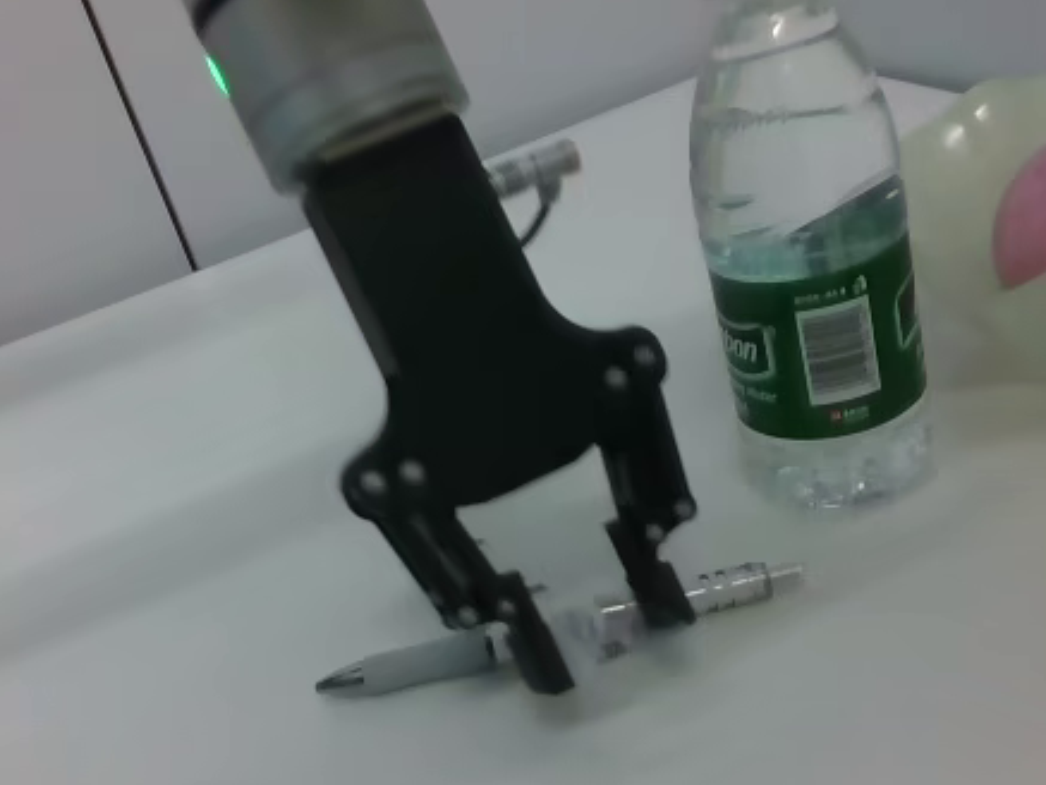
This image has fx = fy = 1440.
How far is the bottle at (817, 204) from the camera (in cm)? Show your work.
True span ≈ 5.8 cm
Opposite edges: (697, 220), (903, 193)
Apparent span = √((903 - 697)² + (220 - 193)²) = 208 px
Depth = focal length · true span / apparent span = 1440 · 5.8 / 208 = 40.2 cm
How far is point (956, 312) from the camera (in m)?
0.512
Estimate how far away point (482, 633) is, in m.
0.430
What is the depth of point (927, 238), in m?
0.535
